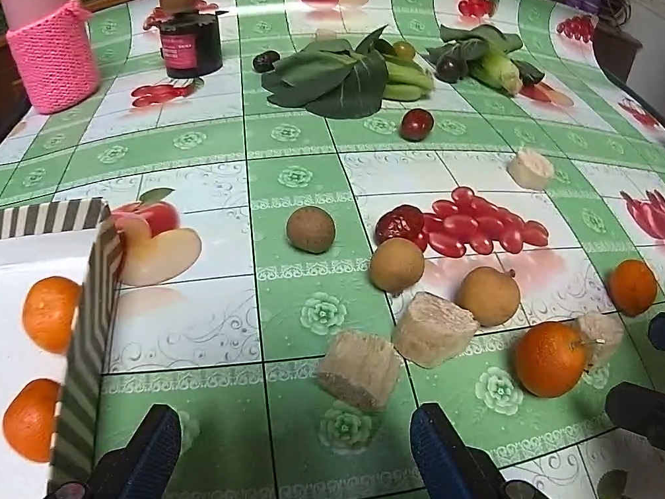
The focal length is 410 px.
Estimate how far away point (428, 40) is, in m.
0.40
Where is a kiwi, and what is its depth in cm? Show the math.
Pixel: (310, 230)
Edges: (286, 230), (335, 230)
Span in pixels = 335 − 286 = 49 px
Real span ≈ 2.3 cm
Distance from the camera = focal length × real span / span in pixels = 410 × 2.3 / 49 = 19.2 cm
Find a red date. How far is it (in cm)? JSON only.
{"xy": [401, 223], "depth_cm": 18.8}
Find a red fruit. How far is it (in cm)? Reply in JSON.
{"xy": [416, 123], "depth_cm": 24.6}
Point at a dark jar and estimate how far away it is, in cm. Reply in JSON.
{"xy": [190, 41], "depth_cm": 30.2}
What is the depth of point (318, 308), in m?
0.18
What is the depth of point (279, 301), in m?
0.18
